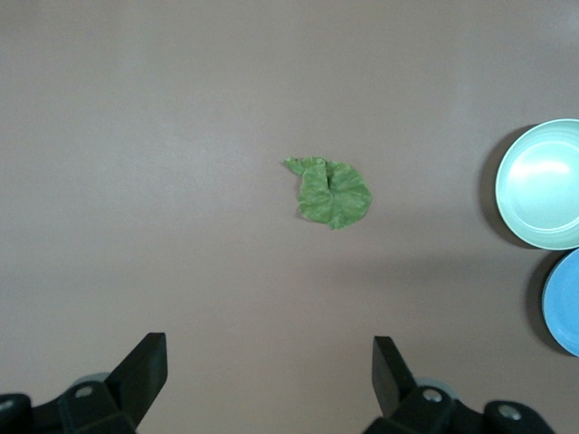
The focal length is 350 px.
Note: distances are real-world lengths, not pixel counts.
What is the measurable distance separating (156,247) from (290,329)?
10.20 inches

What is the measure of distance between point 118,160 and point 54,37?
0.215 meters

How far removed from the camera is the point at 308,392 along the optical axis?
1.937 ft

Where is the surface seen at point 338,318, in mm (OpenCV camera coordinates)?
(76, 162, 578)

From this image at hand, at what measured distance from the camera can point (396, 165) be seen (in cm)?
55.4

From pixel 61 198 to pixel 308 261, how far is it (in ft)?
1.376

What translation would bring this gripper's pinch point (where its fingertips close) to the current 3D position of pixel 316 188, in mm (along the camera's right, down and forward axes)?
(47, -113, 382)

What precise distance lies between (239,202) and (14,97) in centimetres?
39.8

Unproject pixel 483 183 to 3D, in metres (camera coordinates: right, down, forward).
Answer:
(0.304, -0.060, 0.553)

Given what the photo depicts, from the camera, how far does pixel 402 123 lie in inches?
21.59

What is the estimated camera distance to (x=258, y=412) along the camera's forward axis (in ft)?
1.955

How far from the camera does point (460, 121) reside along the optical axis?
0.546m

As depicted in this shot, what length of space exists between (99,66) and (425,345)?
694 millimetres

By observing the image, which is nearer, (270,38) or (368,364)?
(270,38)

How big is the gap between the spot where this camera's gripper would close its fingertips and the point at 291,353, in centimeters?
45.0

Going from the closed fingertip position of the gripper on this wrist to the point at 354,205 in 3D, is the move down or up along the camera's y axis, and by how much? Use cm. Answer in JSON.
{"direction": "up", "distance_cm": 8.6}

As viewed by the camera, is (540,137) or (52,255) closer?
(540,137)

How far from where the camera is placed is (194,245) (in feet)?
1.878

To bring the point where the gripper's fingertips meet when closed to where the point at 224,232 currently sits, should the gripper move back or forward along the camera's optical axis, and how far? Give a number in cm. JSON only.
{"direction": "forward", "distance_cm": 40.5}

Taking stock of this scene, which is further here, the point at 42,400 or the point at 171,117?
the point at 42,400

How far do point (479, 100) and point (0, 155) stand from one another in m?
0.771

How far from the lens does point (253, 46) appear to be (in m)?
0.543

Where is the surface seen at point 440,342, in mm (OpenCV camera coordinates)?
(245, 201, 577)

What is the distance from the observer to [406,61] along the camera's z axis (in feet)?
1.772

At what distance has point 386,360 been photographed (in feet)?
0.420
